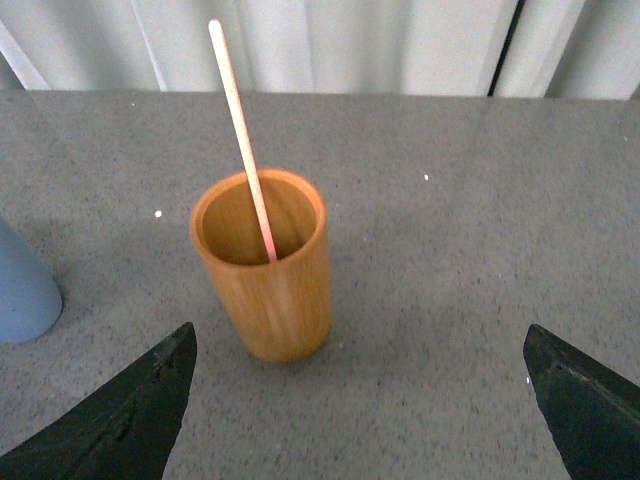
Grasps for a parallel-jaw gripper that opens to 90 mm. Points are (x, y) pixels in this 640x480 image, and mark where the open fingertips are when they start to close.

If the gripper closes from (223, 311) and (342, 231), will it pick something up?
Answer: Yes

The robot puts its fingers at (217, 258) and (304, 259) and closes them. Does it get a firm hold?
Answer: No

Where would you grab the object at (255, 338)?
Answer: [[189, 254], [335, 264]]

